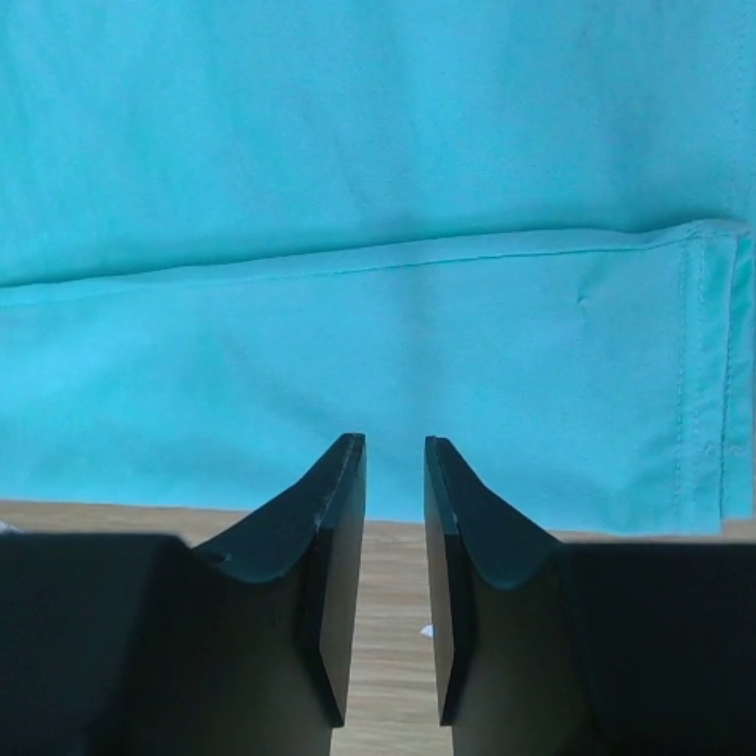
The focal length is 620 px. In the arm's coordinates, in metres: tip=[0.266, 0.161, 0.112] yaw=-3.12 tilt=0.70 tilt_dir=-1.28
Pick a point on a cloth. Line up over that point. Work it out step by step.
Cloth: at (213, 237)
Spot straight below the gripper: (451, 373)
Error right in the image ≈ -0.099 m
Error up in the image ≈ 0.052 m
Image right, in the arm's axes = (cos(yaw), sin(yaw)) = (cos(-3.12), sin(-3.12)) = (-1.000, -0.022)
Image up, in the arm's axes = (-sin(yaw), cos(yaw)) = (0.022, -1.000)
Move = error right × image right + error up × image up = -0.099 × (-1.000, -0.022) + 0.052 × (0.022, -1.000) = (0.100, -0.050) m
Target = tip + move = (0.266, 0.161) + (0.100, -0.050) = (0.366, 0.111) m
Length of the move = √(0.100² + (-0.050)²) = 0.112 m
Lined up before the move (within 0.02 m)? 0.112 ≥ 0.02, so no
